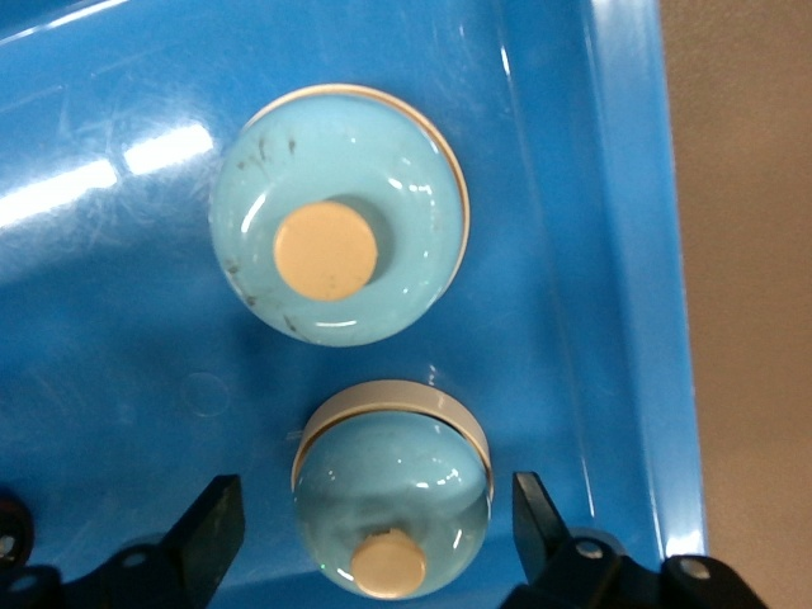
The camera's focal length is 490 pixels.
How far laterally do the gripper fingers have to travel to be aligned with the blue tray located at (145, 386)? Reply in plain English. Just about 2.9 inches to the left.
